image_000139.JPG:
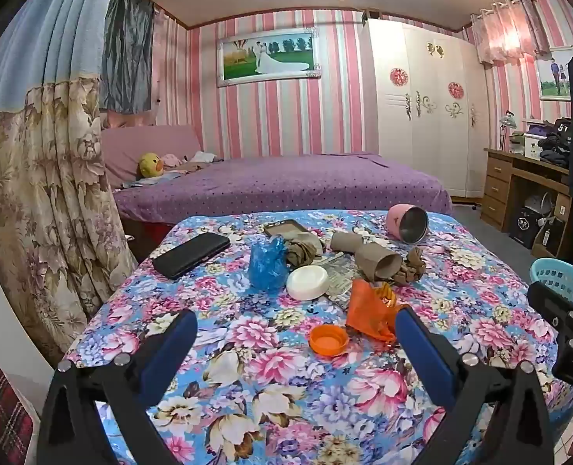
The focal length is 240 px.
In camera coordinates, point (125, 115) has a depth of 60.3 inches.
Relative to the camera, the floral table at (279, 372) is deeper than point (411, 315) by 4.7 inches.
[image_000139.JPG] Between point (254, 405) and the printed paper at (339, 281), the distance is 8.3 inches.
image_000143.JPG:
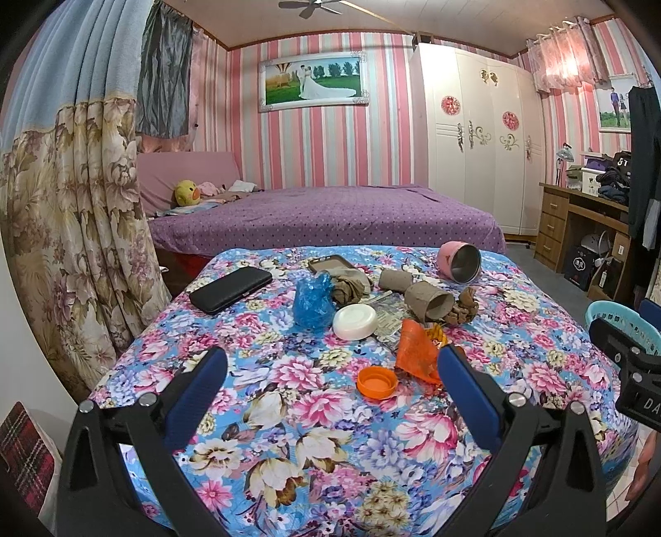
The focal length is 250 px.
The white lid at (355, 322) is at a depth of 12.6 inches.
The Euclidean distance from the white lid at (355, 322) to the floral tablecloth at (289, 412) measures 5.7 inches.
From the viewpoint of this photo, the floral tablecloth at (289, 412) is 8.4 inches away.
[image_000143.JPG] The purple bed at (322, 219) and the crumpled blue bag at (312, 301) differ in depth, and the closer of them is the crumpled blue bag.
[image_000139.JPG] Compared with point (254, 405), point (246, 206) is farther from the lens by 39.5 inches.
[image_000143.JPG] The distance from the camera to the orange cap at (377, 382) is 9.7 inches.
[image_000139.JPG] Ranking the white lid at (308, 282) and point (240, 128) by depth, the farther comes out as point (240, 128).
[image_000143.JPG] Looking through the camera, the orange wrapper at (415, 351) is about 10.0 inches away.
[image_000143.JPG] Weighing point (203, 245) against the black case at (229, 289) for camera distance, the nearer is the black case at (229, 289).
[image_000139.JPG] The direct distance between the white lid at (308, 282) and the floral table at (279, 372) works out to 5.4 inches.
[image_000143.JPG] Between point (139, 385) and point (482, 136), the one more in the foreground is point (139, 385).
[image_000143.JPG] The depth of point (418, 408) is 8.2 inches.
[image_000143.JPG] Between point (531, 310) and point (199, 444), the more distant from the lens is point (531, 310).
